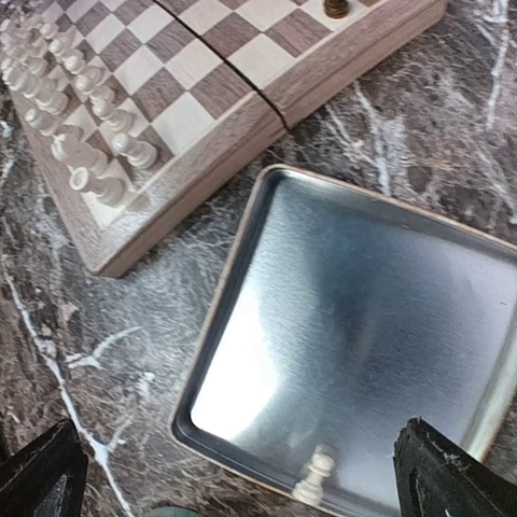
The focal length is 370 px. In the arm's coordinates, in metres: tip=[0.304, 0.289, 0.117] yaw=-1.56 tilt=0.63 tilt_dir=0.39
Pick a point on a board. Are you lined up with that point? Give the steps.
Board: pixel (209, 88)
Where the gripper would land if lowered straight down: (291, 379)
Error right in the image ~ -0.039 m
Error up in the image ~ 0.163 m
Image right, in the arm's axes = (cos(yaw), sin(yaw)) = (cos(-1.56), sin(-1.56)) = (0.011, -1.000)
Image up, in the arm's axes = (-sin(yaw), cos(yaw)) = (1.000, 0.011)
Move = error right * image right + error up * image up = -0.039 * (0.011, -1.000) + 0.163 * (1.000, 0.011) = (0.163, 0.041) m
Target = tip + move = (0.304, 0.289) + (0.163, 0.041) = (0.467, 0.330) m
Length of the move = sqrt(0.163**2 + 0.041**2) = 0.168 m
Lined up (within 0.02 m)? 0.168 >= 0.02, so no
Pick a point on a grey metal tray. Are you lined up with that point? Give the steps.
Grey metal tray: pixel (367, 312)
Where the gripper would land if lowered straight down: (291, 379)
Error right in the image ~ 0.041 m
Error up in the image ~ 0.036 m
Image right, in the arm's axes = (cos(yaw), sin(yaw)) = (cos(-1.56), sin(-1.56)) = (0.011, -1.000)
Image up, in the arm's axes = (-sin(yaw), cos(yaw)) = (1.000, 0.011)
Move = error right * image right + error up * image up = 0.041 * (0.011, -1.000) + 0.036 * (1.000, 0.011) = (0.036, -0.041) m
Target = tip + move = (0.304, 0.289) + (0.036, -0.041) = (0.340, 0.248) m
Length of the move = sqrt(0.036**2 + (-0.041)**2) = 0.055 m
Lined up (within 0.02 m)? 0.055 >= 0.02, so no
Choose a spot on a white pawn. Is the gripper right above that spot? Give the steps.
White pawn: pixel (142, 155)
Where the gripper would land if lowered straight down: (291, 379)
Error right in the image ~ -0.076 m
Error up in the image ~ 0.124 m
Image right, in the arm's axes = (cos(yaw), sin(yaw)) = (cos(-1.56), sin(-1.56)) = (0.011, -1.000)
Image up, in the arm's axes = (-sin(yaw), cos(yaw)) = (1.000, 0.011)
Move = error right * image right + error up * image up = -0.076 * (0.011, -1.000) + 0.124 * (1.000, 0.011) = (0.123, 0.077) m
Target = tip + move = (0.304, 0.289) + (0.123, 0.077) = (0.427, 0.366) m
Length of the move = sqrt(0.123**2 + 0.077**2) = 0.145 m
Lined up (within 0.02 m)? 0.145 >= 0.02, so no
